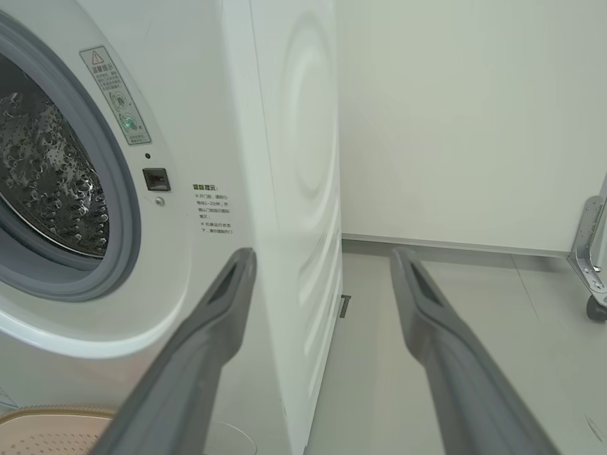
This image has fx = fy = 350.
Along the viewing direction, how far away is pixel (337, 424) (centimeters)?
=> 58.0 cm
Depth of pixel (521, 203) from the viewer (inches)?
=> 33.1 in
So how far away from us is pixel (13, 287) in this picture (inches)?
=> 17.4 in
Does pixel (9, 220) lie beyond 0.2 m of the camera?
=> Yes
